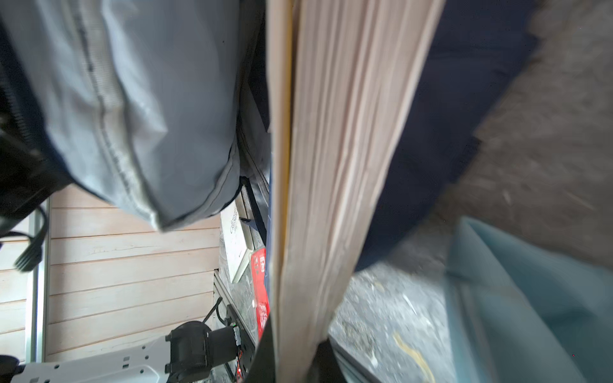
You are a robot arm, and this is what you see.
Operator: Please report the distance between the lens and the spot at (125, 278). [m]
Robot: Maybe 0.637m.
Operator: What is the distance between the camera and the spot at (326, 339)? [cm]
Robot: Around 6.9cm.
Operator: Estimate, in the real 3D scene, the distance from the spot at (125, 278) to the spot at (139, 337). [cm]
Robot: Around 18.2cm, point to point.
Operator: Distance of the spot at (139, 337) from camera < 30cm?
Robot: No
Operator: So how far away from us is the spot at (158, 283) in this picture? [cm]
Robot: Roughly 68.0cm from the viewpoint.
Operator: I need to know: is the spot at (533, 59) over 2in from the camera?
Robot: Yes
